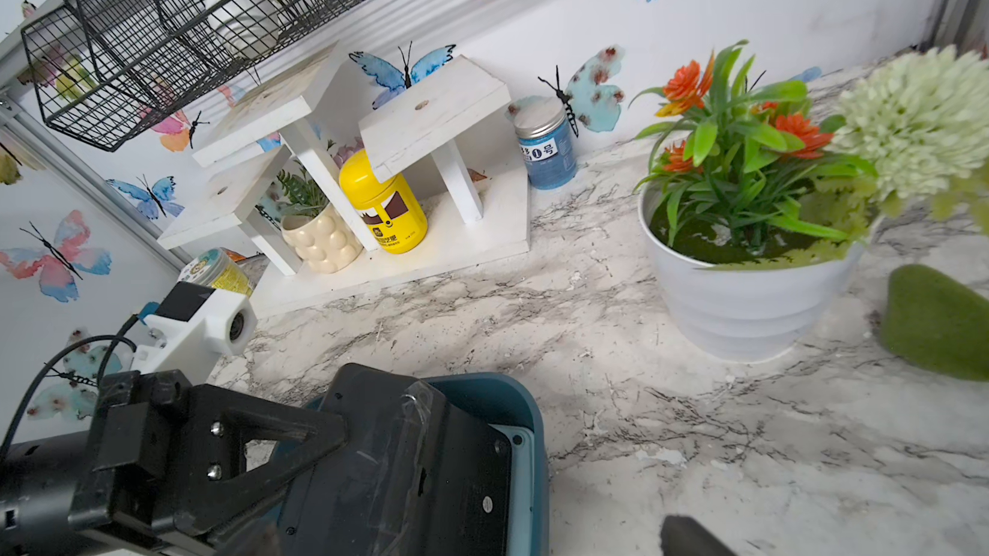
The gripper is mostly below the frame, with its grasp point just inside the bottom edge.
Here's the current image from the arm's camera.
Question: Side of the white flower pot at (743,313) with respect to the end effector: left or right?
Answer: From what I can see, right.

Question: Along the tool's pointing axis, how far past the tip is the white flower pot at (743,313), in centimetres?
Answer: Roughly 16.7 cm ahead of the tips.

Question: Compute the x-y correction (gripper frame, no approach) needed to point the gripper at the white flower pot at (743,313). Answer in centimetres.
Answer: The gripper should go 17.6 cm to the right and 2.4 cm down.

